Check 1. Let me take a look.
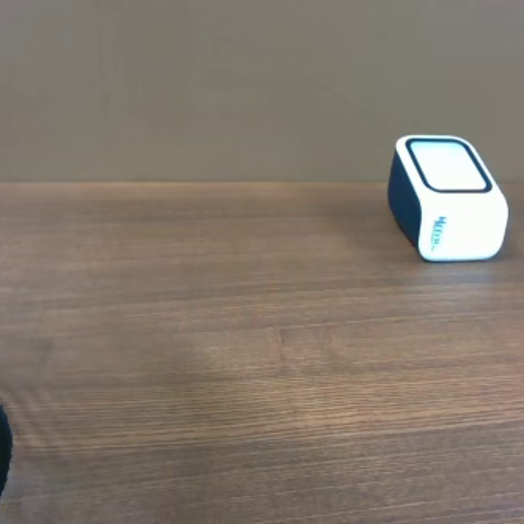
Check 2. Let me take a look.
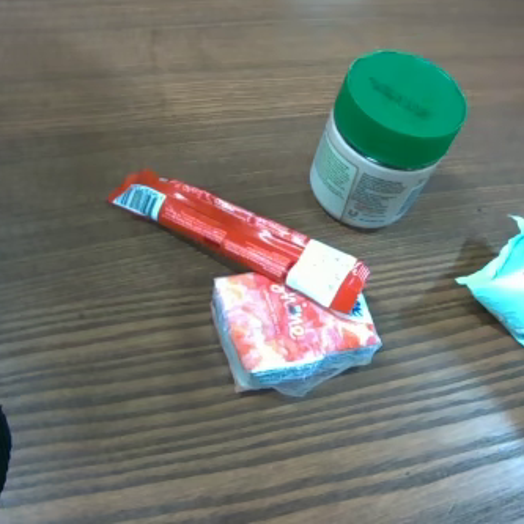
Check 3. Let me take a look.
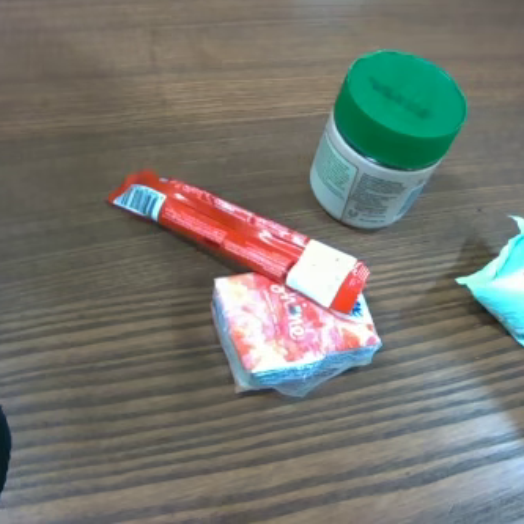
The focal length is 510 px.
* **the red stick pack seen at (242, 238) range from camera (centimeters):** 26.2
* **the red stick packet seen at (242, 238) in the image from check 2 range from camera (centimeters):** 26.2
